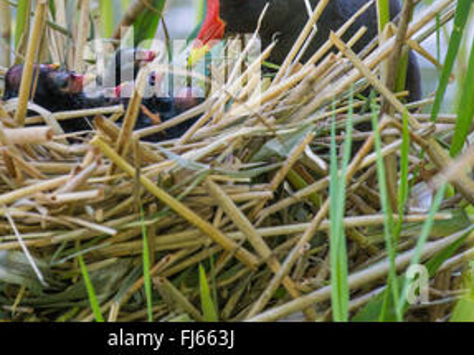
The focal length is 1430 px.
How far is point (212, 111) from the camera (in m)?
0.775
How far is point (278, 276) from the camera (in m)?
0.693
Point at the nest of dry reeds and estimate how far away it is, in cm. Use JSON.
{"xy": [180, 190], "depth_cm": 70.1}
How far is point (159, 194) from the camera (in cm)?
68.6
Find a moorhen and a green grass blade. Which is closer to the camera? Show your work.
Moorhen: at (289, 7), depth ≈ 96.5 cm
Green grass blade: at (337, 230), depth ≈ 63.3 cm
Comparison: 63.3 < 96.5
Closer to the camera: green grass blade
